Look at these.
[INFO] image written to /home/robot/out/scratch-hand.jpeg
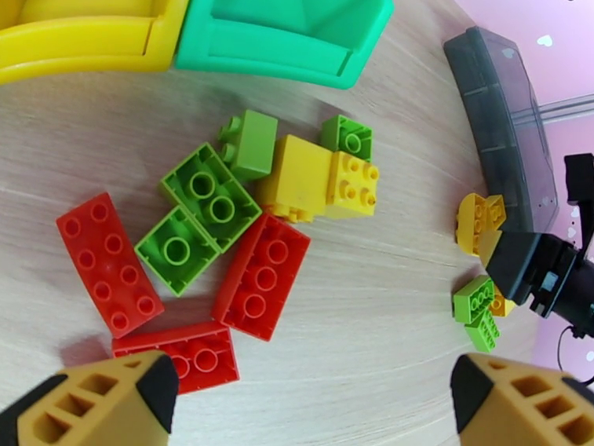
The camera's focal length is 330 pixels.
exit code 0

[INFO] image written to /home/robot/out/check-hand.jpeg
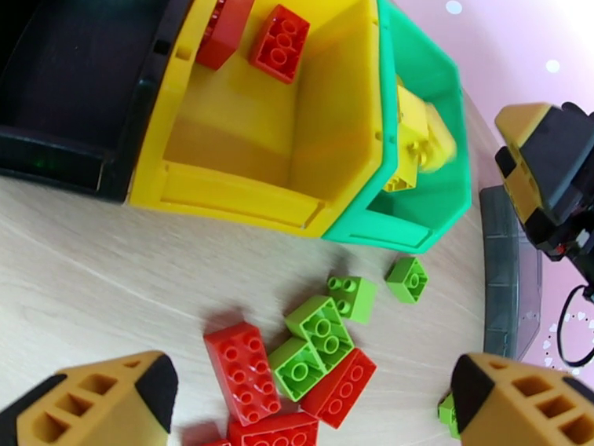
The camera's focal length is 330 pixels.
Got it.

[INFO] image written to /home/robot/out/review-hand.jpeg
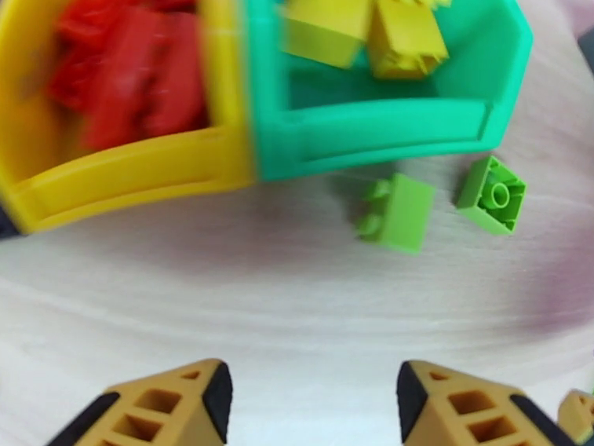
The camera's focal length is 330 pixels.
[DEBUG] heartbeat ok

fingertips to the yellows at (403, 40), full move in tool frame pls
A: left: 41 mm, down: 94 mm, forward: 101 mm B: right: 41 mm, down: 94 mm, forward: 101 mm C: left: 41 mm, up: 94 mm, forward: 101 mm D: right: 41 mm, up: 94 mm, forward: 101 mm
D
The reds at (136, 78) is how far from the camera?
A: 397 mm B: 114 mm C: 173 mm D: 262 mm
B
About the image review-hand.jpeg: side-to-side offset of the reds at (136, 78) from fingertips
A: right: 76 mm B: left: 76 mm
B
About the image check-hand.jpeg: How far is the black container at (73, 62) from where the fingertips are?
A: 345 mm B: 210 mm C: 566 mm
B
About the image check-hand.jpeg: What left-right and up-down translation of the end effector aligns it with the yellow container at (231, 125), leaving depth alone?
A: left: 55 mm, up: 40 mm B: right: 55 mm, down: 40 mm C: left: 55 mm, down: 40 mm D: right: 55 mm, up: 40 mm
A
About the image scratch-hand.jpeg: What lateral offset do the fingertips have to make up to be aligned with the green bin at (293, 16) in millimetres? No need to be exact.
Left: 16 mm
